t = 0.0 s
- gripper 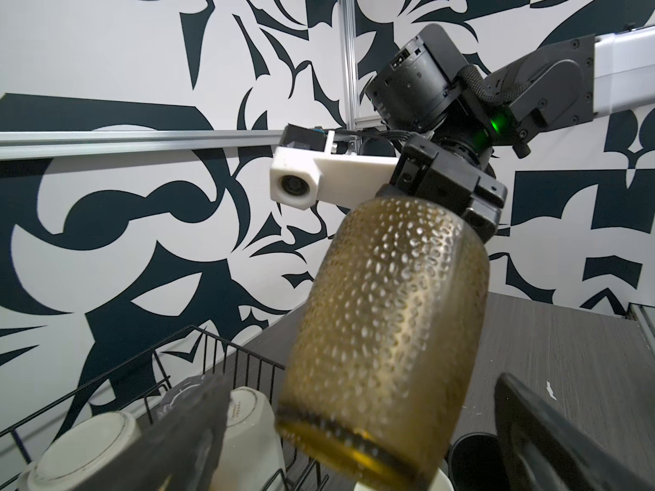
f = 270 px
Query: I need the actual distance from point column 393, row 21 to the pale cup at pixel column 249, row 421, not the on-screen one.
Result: approx 94 cm
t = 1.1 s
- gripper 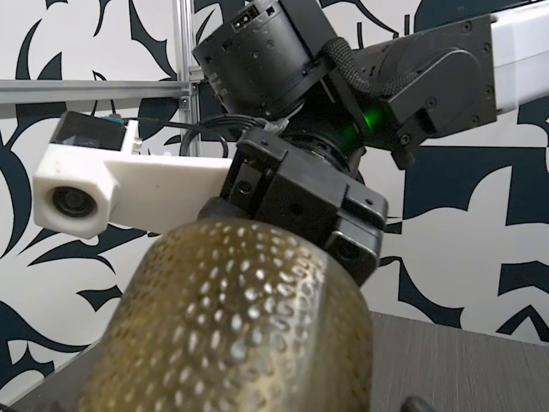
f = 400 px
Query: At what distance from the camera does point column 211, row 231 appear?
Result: Depth: 10 cm.
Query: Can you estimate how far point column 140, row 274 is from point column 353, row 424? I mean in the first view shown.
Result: Estimated: 55 cm.
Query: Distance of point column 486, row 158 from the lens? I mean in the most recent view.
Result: Estimated at 76 cm.
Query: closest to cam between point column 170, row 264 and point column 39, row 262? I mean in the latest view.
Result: Point column 170, row 264 is nearer the lens.
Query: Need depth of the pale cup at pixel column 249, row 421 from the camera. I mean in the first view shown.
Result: Maybe 28 cm.
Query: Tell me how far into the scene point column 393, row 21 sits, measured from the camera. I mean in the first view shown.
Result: The camera is 76 cm from point column 393, row 21.
